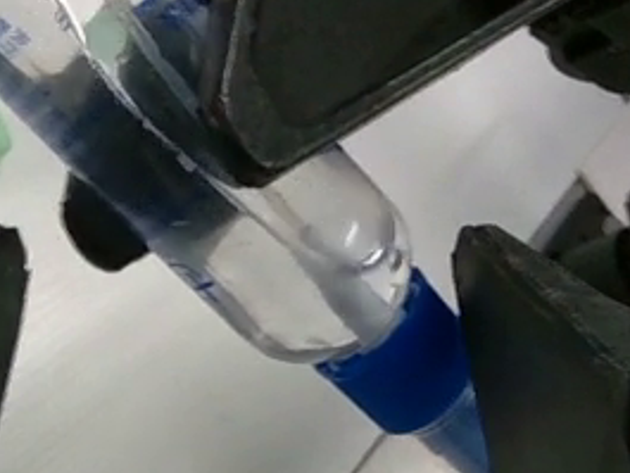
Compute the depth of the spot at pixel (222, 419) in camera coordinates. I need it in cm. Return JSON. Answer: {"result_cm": 44.7}
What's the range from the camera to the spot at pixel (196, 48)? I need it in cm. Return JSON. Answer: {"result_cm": 12.5}
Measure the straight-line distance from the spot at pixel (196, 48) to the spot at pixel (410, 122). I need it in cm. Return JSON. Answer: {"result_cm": 49.0}
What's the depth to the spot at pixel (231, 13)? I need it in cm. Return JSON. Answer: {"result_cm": 12.5}
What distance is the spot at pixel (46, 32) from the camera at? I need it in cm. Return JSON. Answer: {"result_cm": 11.8}
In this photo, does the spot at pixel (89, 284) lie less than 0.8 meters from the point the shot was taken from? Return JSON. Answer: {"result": true}
